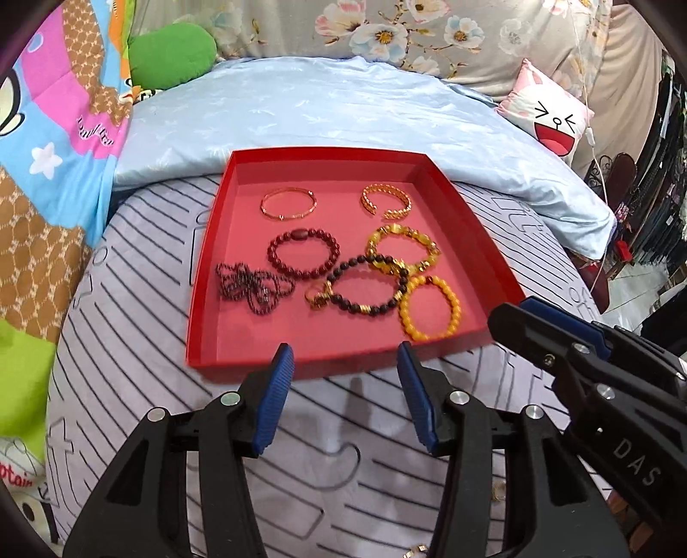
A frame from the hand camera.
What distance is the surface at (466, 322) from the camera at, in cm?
21.3 cm
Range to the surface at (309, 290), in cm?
21.6 cm
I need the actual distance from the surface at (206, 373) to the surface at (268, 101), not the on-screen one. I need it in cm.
48.6 cm
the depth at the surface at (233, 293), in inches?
7.8 in
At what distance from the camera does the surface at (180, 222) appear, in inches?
9.8 in
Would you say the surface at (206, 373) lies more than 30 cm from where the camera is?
no
